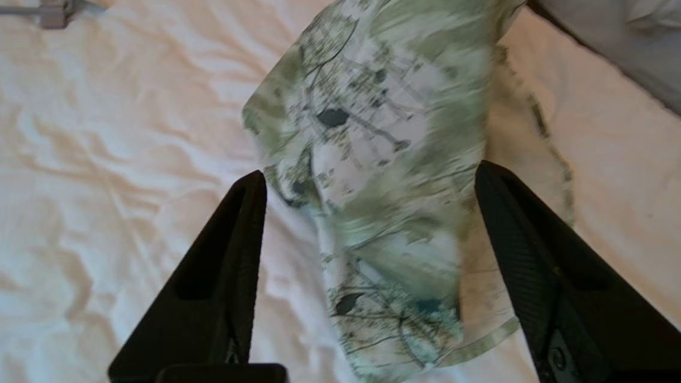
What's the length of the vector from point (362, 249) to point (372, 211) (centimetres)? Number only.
2.9
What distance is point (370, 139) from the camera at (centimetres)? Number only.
25.9
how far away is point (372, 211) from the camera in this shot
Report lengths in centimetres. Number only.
26.1
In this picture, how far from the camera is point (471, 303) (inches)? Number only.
12.1
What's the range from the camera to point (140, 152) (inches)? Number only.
15.2
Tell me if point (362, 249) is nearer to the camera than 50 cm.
yes
